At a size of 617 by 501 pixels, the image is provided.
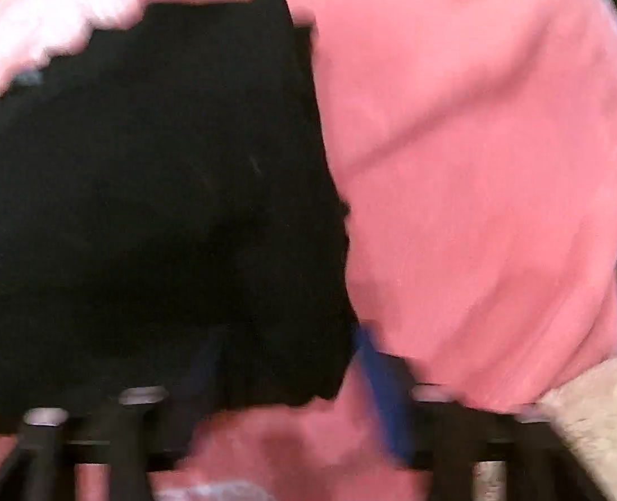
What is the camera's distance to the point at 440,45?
0.620ft

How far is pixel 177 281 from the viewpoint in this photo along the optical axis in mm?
130

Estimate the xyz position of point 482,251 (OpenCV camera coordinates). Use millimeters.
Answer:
(90, 1, 162)

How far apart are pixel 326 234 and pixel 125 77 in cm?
12.9

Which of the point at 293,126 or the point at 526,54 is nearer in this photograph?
the point at 293,126

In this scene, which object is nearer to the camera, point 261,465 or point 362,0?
point 261,465

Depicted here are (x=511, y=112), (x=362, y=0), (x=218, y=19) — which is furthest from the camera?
(x=362, y=0)

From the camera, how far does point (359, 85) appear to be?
18.0 cm

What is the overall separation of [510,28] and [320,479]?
310mm

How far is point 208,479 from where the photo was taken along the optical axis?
140 millimetres

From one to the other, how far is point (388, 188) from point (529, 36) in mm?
182

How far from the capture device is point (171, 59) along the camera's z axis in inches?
5.81

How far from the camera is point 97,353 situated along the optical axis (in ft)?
0.40

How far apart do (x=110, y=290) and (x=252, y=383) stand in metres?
0.07

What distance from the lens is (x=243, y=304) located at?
0.422ft

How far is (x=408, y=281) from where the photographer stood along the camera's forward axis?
15.7cm

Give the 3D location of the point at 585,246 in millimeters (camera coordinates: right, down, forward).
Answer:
(177, 0, 168)

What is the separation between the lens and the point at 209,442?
143mm

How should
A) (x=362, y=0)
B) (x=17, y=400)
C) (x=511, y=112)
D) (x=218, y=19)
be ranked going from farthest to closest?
(x=362, y=0) > (x=511, y=112) > (x=218, y=19) > (x=17, y=400)

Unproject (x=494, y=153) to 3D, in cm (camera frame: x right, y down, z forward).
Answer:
(10.9, -5.5, 17.5)

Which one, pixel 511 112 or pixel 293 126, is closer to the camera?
pixel 293 126

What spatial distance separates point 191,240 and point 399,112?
0.420 ft

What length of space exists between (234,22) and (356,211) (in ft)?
0.40
